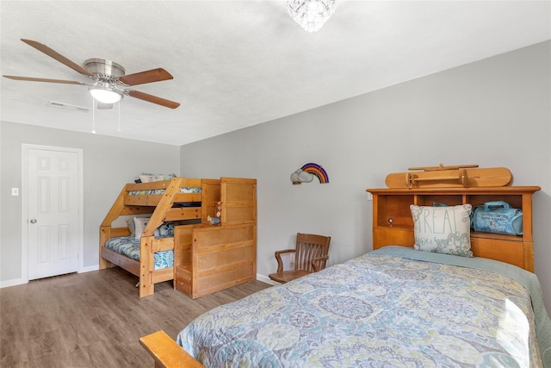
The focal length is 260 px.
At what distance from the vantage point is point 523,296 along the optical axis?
4.37 ft

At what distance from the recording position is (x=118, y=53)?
1991 mm

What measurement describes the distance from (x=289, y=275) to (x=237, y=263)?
42.7 inches

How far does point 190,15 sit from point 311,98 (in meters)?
1.74

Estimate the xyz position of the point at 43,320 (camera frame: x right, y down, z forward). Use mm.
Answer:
(-2533, 1485, 2816)

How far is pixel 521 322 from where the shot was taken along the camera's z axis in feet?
3.51

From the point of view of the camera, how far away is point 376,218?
253cm

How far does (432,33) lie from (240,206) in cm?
300

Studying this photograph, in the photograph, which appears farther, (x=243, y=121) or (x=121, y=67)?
(x=243, y=121)

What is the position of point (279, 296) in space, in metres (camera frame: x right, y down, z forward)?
(0.02, 0.57, 1.31)

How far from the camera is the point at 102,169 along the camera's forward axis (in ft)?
15.5

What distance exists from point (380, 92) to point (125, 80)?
241 centimetres

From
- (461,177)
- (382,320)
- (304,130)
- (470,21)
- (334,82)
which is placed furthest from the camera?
(304,130)

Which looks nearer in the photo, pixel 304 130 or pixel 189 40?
pixel 189 40

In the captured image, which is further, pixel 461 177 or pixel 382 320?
pixel 461 177

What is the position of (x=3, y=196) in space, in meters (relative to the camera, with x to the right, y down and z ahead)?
(-4.05, 0.19, 3.85)

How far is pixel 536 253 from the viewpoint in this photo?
6.39ft

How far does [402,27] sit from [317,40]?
0.57m

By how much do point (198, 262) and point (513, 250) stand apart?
3179 mm

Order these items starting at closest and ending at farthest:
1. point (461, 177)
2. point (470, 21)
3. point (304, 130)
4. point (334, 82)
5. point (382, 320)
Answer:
point (382, 320)
point (470, 21)
point (461, 177)
point (334, 82)
point (304, 130)

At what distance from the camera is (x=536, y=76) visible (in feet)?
6.37

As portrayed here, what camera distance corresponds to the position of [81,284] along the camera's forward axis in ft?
12.8

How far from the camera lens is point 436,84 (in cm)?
240
